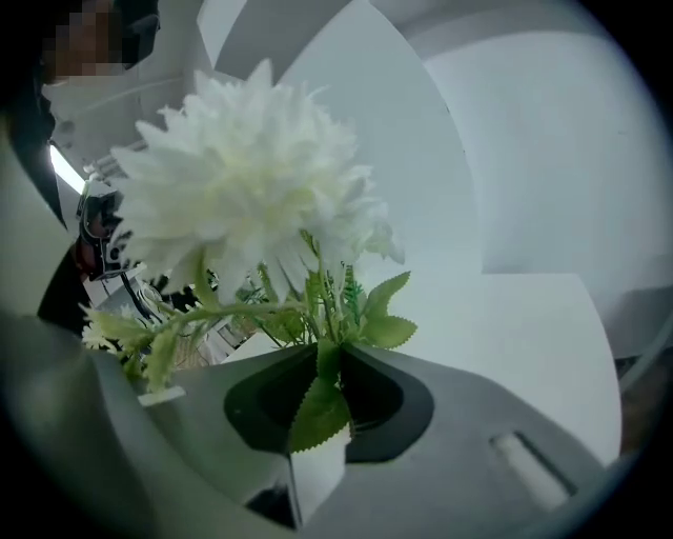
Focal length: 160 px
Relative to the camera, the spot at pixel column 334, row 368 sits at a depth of 9.5 cm.
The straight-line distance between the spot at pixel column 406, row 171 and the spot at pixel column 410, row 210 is 9.1 cm.
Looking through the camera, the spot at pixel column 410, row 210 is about 34.9 cm away.
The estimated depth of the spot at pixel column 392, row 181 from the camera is 33.9 cm.
